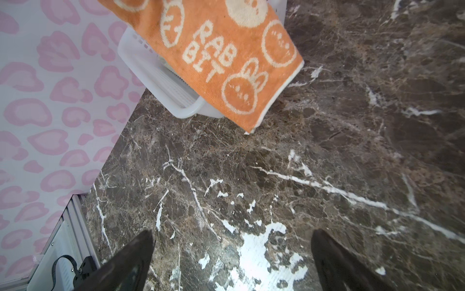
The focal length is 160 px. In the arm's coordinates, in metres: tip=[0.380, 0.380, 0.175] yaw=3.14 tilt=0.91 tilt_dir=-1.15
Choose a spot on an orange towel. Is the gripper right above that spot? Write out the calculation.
Orange towel: pixel (225, 44)
Where the gripper would land: (283, 219)
Error right in the image: about -0.021 m
Error up in the image: about 0.187 m
Image right, in the arm's axes = (cos(yaw), sin(yaw)) = (cos(3.14), sin(3.14)) = (-1.000, 0.002)
Image up, in the arm's axes = (-sin(yaw), cos(yaw)) = (-0.002, -1.000)
Move = error right * image right + error up * image up = -0.021 * (-1.000, 0.002) + 0.187 * (-0.002, -1.000) = (0.021, -0.187) m
New position = tip + move = (0.380, 0.380) + (0.021, -0.187) = (0.401, 0.193) m
Length of the move = sqrt(0.021^2 + (-0.187)^2) = 0.188 m
Lined up (within 0.02 m)? 0.188 >= 0.02, so no
